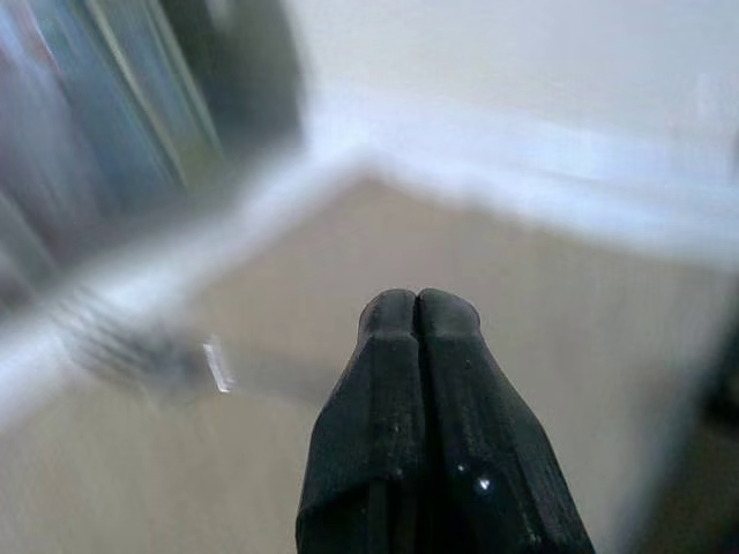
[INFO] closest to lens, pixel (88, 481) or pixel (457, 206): Pixel (88, 481).
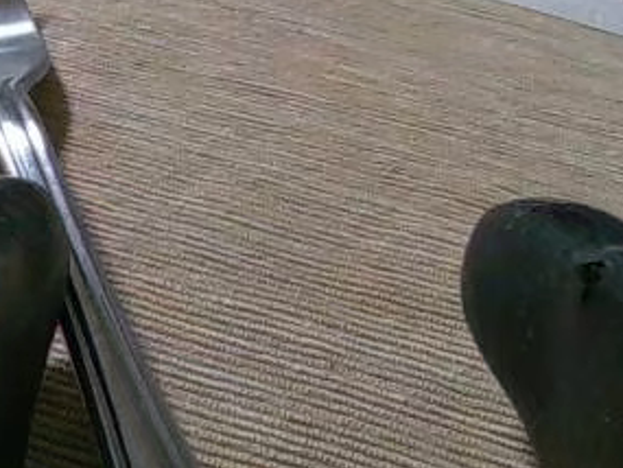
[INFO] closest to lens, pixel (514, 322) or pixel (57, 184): Pixel (514, 322).
